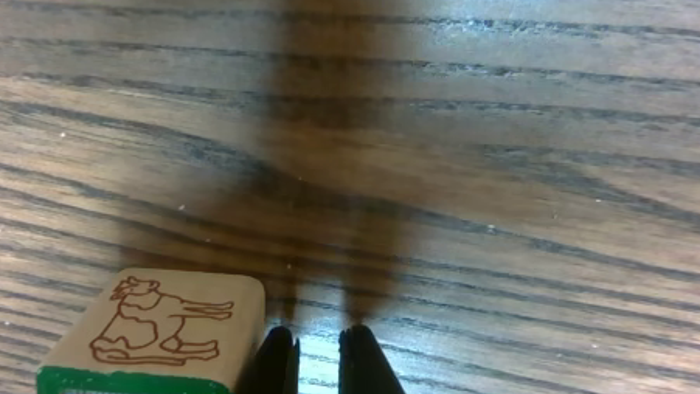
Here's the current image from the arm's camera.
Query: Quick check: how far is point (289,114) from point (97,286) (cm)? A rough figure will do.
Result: 5 centimetres
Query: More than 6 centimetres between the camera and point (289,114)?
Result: Yes
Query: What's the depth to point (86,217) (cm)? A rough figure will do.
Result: 10 centimetres
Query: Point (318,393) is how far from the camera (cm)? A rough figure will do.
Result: 11 centimetres
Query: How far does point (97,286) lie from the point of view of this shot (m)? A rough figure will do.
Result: 0.10 metres
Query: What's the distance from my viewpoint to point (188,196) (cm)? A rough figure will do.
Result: 9 centimetres
